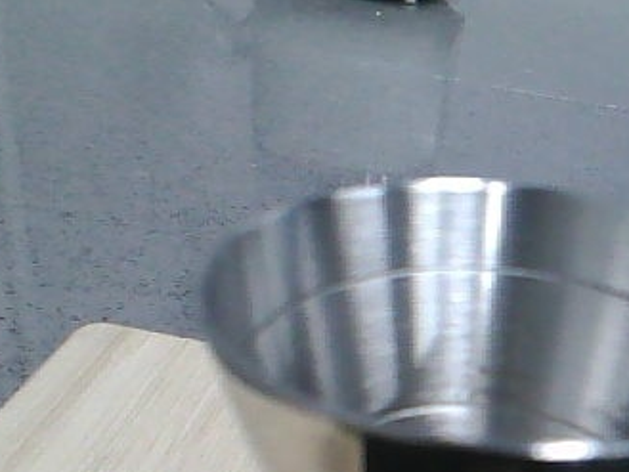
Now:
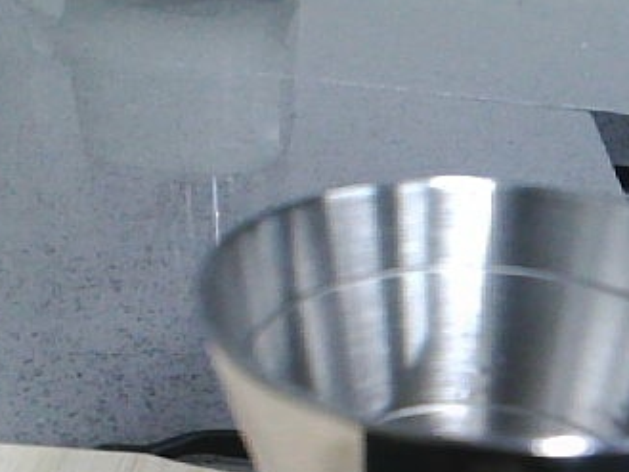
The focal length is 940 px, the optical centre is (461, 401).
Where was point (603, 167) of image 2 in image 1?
out of view
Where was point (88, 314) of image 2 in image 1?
hidden
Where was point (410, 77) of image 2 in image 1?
[575, 88]
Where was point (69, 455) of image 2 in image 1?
hidden
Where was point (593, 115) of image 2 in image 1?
out of view
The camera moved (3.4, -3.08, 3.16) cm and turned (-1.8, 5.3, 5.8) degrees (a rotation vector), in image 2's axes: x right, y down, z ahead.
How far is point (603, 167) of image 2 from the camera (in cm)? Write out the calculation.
Match in image 1: out of view, so can't triangulate
Depth by eye: about 60.2 cm
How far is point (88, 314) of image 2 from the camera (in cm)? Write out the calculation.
Match in image 1: hidden, so can't triangulate
Depth by eye: about 38.3 cm
